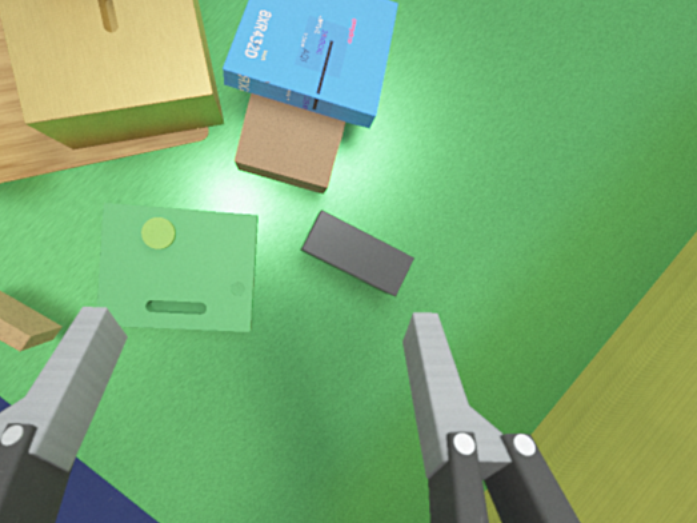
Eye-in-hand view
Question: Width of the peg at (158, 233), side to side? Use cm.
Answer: around 3.1cm

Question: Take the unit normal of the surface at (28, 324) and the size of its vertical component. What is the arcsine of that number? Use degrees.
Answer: around 0°

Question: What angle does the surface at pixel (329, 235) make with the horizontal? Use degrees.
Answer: around 0°

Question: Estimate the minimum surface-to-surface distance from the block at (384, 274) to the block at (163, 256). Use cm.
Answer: around 4.7cm

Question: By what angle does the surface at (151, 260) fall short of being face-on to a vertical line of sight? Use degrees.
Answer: around 0°

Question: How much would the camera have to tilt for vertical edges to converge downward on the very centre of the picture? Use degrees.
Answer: around 11°

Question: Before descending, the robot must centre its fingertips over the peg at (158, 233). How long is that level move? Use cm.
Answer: around 12.3cm

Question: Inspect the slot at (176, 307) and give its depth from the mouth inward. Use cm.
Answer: around 1.7cm

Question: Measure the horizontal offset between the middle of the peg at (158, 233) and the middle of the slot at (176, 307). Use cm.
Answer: around 7.6cm

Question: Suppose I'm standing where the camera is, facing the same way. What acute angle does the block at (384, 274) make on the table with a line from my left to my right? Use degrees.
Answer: around 27°

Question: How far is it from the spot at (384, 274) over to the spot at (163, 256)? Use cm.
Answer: around 22.4cm

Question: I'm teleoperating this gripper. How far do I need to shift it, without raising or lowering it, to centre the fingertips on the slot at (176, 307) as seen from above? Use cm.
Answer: around 10.0cm

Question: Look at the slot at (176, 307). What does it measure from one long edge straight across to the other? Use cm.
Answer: around 1.2cm

